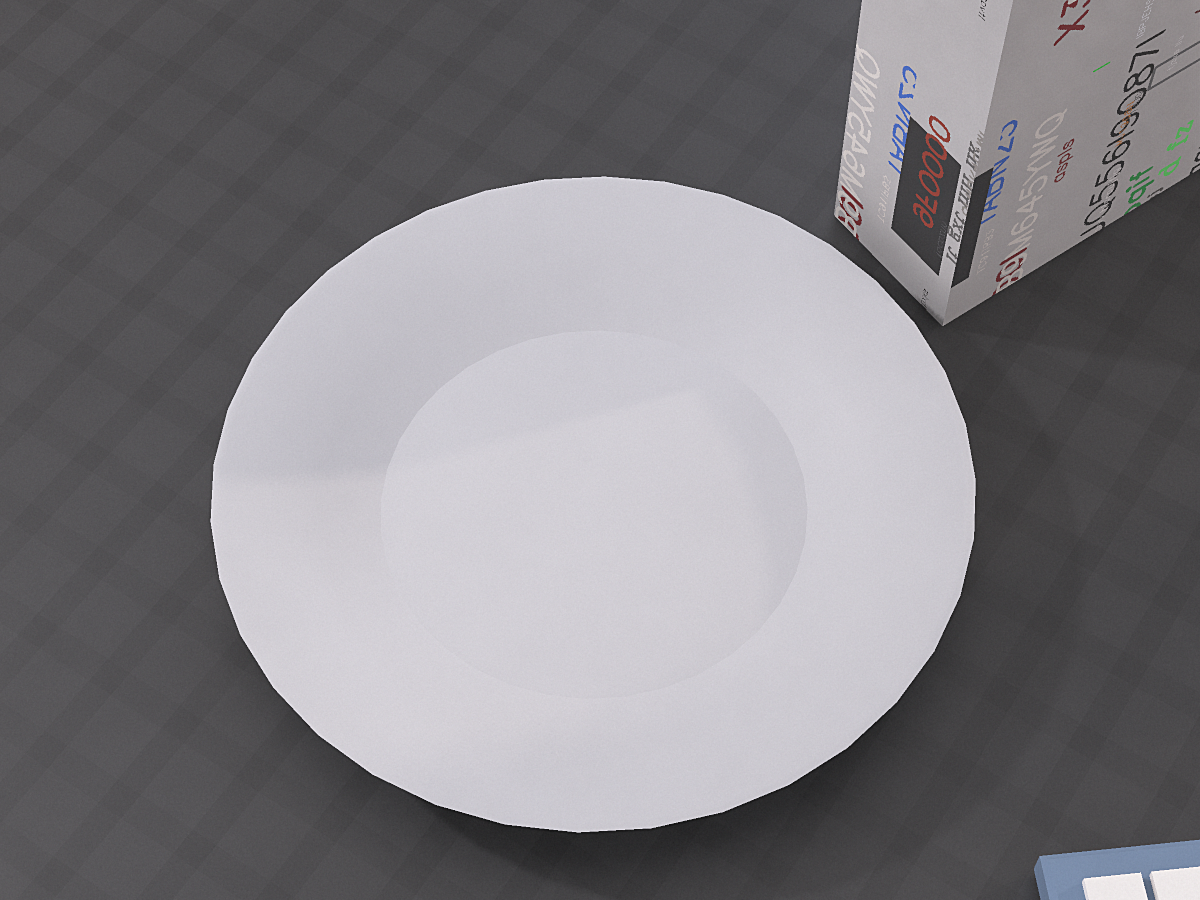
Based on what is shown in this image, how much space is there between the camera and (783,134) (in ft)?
2.42

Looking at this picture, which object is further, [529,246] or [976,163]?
[529,246]

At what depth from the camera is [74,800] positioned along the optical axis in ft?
1.99

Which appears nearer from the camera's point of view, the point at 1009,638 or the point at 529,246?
the point at 1009,638

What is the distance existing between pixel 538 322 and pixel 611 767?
165 mm

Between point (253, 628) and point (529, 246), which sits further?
point (529, 246)

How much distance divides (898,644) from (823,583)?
3.6 centimetres

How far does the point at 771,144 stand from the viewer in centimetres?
73.5

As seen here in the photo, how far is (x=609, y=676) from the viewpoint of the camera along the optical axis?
0.62m

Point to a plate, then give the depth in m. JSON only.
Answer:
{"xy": [593, 504], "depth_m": 0.652}

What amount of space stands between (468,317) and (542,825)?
0.19 meters

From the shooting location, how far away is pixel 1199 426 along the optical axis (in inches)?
26.34

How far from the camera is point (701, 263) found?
68.9 centimetres

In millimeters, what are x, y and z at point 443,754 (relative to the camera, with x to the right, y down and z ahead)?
(-45, 87, 593)

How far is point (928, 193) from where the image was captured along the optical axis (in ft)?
2.14

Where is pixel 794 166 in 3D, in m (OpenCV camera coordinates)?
(0.069, -0.100, 0.729)

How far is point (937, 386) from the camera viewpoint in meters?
0.65

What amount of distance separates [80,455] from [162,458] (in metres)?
0.03
